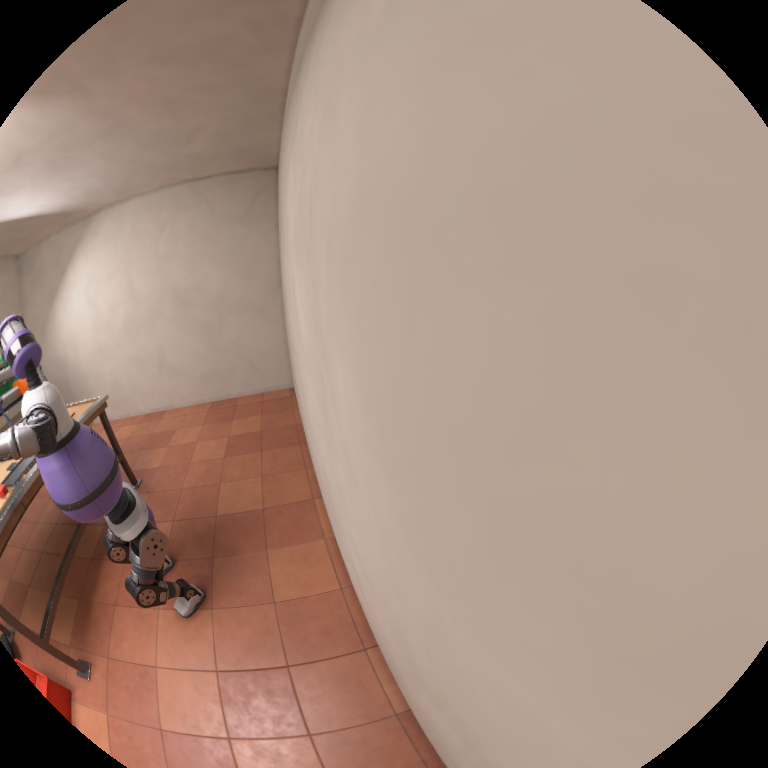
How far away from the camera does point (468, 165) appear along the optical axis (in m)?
0.073

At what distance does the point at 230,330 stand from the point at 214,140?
2.061 meters

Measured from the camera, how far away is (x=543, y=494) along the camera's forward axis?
72 millimetres

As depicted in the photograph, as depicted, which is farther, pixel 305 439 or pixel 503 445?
pixel 305 439

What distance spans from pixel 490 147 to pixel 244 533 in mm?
1823

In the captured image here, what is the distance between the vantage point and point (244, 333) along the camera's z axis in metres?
2.900

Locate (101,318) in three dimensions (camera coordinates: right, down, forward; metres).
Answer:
(-3.404, -0.789, 2.043)

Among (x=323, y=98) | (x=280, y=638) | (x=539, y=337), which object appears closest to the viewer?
(x=539, y=337)

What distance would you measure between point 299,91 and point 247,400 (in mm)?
3094

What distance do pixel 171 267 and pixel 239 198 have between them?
1077mm

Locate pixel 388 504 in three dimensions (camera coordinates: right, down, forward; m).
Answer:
(0.004, 0.109, 0.237)

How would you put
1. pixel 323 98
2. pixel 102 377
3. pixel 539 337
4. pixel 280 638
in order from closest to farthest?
pixel 539 337, pixel 323 98, pixel 280 638, pixel 102 377

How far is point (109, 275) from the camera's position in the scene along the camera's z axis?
1.931m

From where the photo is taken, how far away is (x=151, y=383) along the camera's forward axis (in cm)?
259.6

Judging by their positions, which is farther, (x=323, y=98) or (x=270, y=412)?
(x=270, y=412)

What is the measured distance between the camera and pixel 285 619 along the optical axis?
890mm

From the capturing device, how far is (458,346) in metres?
0.105

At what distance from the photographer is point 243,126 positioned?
1.311 meters

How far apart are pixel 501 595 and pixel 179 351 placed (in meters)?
3.571

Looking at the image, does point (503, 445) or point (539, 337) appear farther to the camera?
point (503, 445)

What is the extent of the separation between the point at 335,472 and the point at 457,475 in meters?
0.524

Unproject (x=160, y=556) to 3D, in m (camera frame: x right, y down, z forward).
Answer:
(-0.901, 0.695, 0.708)

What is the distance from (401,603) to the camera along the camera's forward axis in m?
0.267
